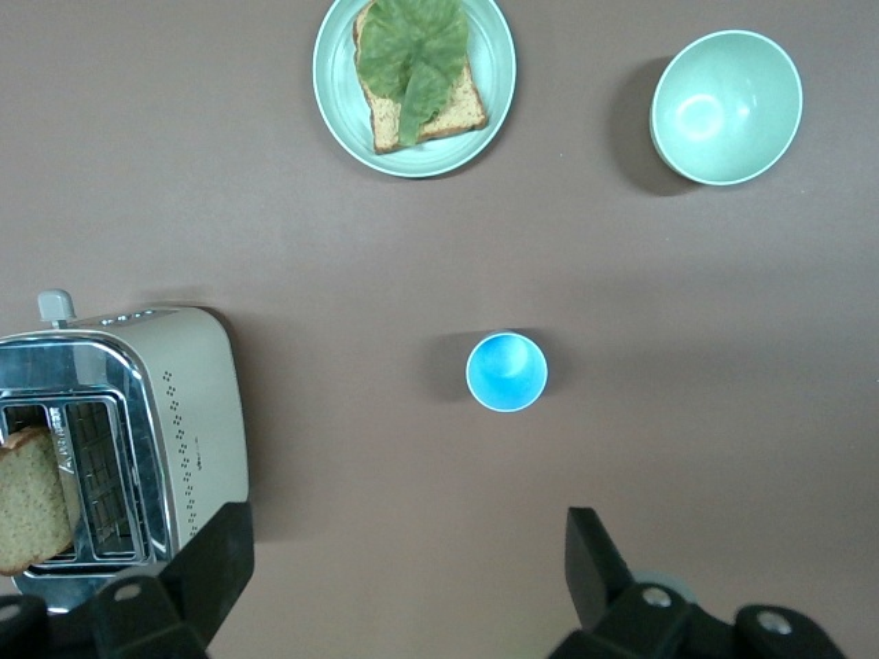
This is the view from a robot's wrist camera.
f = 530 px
If you stood in front of the camera looking at it, would the toaster at <132, 390> be on your right?
yes
If a robot asked for the rightmost of the sky-blue cup at <508, 371> and the toaster at <132, 390> picked the sky-blue cup at <508, 371>, did it make a mistake?
no
